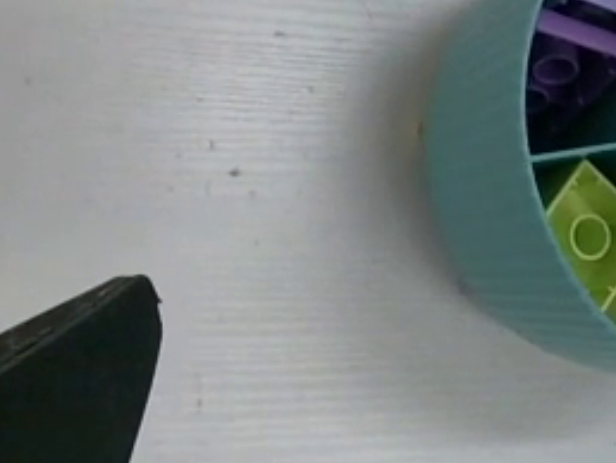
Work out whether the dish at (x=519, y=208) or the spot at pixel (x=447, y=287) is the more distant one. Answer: The spot at pixel (x=447, y=287), I'd say.
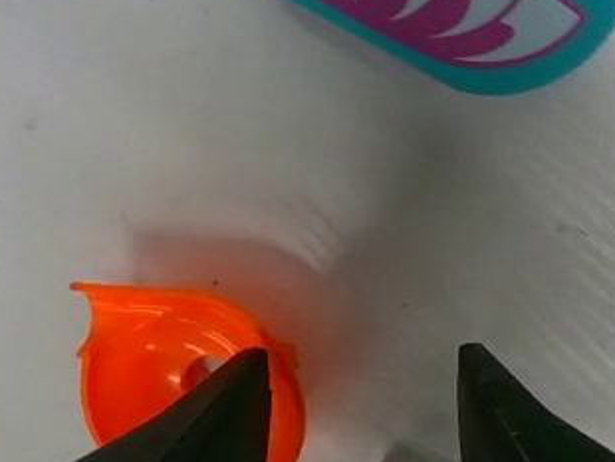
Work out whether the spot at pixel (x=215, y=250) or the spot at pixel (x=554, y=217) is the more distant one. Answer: The spot at pixel (x=215, y=250), I'd say.
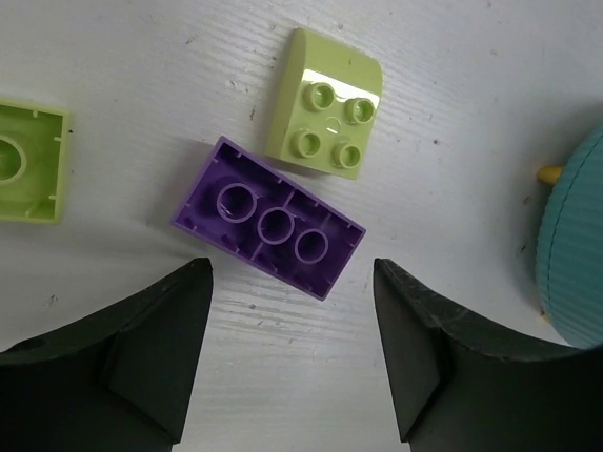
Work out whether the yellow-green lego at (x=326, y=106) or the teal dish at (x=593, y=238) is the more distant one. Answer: The teal dish, I'd say.
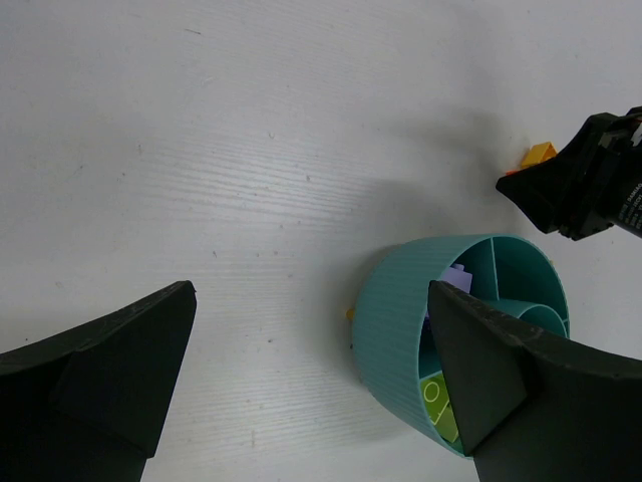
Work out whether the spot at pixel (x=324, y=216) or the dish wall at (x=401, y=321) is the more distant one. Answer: The spot at pixel (x=324, y=216), I'd say.
